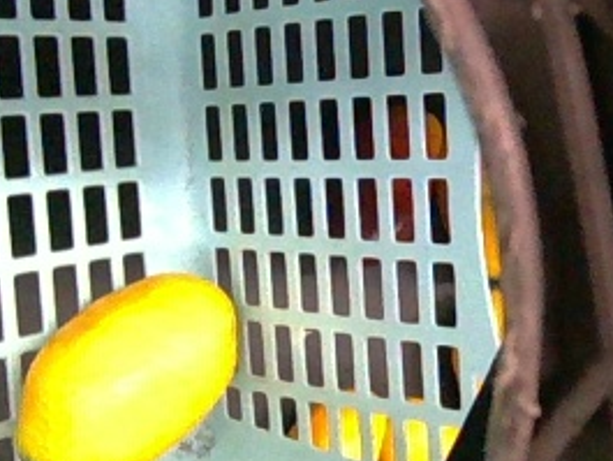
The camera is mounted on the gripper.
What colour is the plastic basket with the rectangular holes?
The basket is a pale blue-grey.
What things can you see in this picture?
A yellow oval fruit-like object, a slotted plastic basket, a dark brownish curved part
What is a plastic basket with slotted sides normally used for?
It is normally used for holding, storing or carrying things.
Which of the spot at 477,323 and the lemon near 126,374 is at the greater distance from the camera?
lemon near 126,374
